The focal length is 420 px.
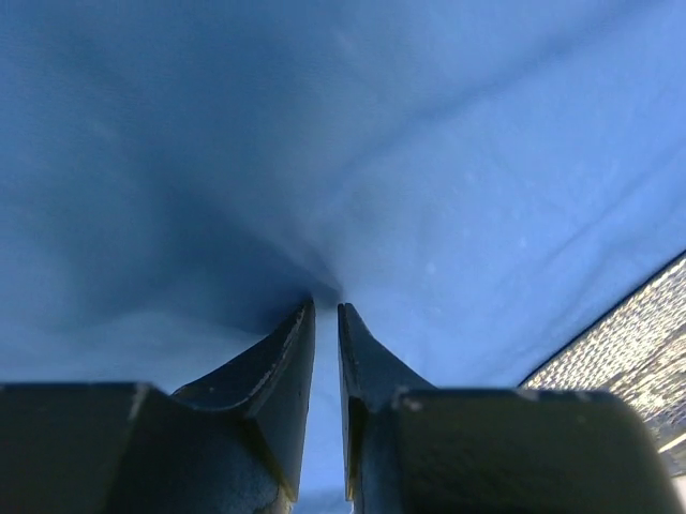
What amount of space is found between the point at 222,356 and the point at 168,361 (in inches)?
0.68

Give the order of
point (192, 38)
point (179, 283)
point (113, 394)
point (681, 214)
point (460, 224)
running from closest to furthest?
point (113, 394) < point (192, 38) < point (179, 283) < point (460, 224) < point (681, 214)

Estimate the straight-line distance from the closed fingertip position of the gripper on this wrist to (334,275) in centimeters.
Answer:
1.9

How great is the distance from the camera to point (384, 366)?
87mm

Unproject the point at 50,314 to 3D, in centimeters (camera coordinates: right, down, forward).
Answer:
(-7.6, 1.4, 10.9)

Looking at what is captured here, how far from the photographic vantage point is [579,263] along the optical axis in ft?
0.597

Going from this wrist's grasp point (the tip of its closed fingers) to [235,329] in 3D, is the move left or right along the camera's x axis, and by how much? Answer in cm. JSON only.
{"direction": "left", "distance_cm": 3.0}

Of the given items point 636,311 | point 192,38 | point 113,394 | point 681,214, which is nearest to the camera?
point 113,394

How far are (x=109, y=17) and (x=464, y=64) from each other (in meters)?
0.074

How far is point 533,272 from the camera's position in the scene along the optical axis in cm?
17.4

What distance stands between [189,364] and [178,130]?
8.4 cm

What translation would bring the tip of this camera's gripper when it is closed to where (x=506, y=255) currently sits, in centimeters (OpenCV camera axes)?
(6.8, -2.0, 1.0)

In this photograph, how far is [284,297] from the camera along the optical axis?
13.5 cm

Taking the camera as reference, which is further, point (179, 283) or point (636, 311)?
point (636, 311)

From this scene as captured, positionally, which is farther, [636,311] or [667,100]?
[636,311]

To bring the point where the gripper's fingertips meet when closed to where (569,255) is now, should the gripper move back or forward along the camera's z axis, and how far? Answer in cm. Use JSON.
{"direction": "forward", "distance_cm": 2.5}

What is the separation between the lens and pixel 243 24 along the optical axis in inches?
3.08

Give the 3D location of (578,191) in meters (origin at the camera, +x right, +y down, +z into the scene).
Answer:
(0.083, -0.025, 0.147)

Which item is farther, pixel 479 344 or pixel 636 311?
pixel 636 311

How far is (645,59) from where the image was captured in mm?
115

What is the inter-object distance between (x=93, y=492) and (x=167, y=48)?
7.5 cm

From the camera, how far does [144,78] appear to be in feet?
0.261

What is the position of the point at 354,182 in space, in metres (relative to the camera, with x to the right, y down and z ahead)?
(0.004, -0.021, 0.112)

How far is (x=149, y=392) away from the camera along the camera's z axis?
0.034 m

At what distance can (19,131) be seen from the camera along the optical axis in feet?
0.258

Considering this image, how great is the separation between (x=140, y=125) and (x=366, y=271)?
0.079 m

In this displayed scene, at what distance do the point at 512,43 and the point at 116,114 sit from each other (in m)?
0.089
